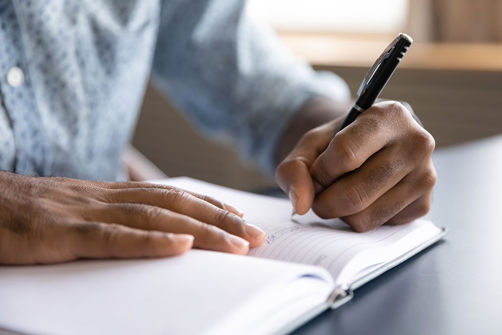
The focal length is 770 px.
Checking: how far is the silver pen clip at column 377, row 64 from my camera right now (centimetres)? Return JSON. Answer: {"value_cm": 45.7}
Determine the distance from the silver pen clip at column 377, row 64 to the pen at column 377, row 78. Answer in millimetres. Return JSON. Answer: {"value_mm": 8}
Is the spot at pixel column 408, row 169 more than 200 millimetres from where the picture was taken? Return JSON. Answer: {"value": true}
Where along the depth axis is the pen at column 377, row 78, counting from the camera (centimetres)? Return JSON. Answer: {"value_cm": 45.7}
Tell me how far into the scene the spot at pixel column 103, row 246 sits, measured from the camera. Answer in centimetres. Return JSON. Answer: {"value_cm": 37.8}
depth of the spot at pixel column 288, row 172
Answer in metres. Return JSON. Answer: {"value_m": 0.461}
